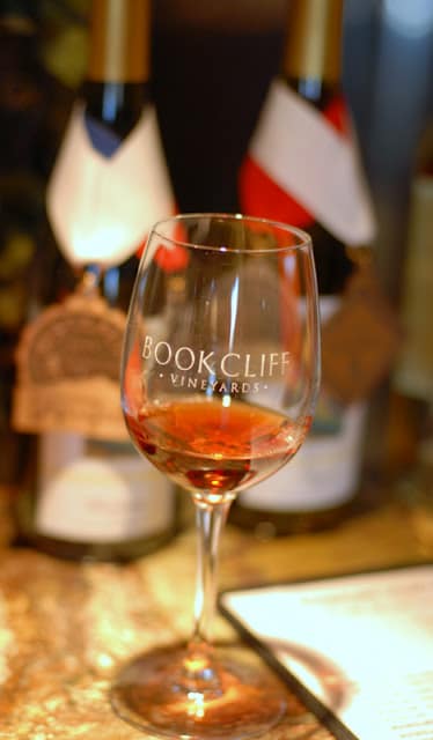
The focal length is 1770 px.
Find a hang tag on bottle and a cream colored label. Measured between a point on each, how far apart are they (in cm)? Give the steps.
Hang tag on bottle: pixel (71, 370), depth ≈ 82.5 cm
Cream colored label: pixel (317, 458), depth ≈ 88.2 cm
Offset in the image plane ≈ 12.6 cm
Depth offset = 88.2 - 82.5 = 5.7 cm
Total distance = sqrt(offset in the image plane^2 + depth offset^2) = sqrt(12.6^2 + 5.7^2) = 13.8 cm
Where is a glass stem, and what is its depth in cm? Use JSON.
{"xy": [206, 570], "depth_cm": 73.4}
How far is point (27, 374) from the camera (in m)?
0.83
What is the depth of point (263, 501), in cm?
88.3
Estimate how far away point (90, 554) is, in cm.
84.3
